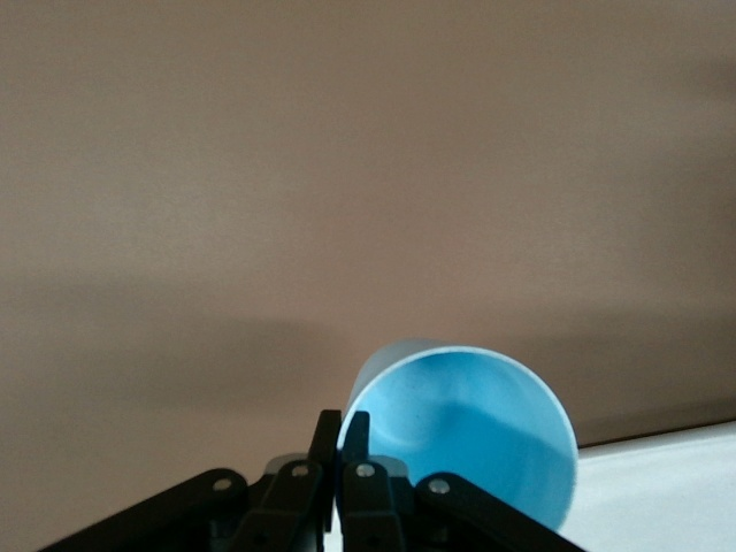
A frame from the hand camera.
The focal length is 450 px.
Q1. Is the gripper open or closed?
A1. Closed, or nearly so

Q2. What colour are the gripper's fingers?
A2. Black

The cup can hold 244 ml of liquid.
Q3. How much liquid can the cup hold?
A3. 244 ml

Q4. Is the point at (592, 181) nearer to the point the photo was taken from than the blue cup at pixel (470, 424)?
A4. No.

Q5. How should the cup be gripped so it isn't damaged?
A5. Gently by the rim, without squeezing hard

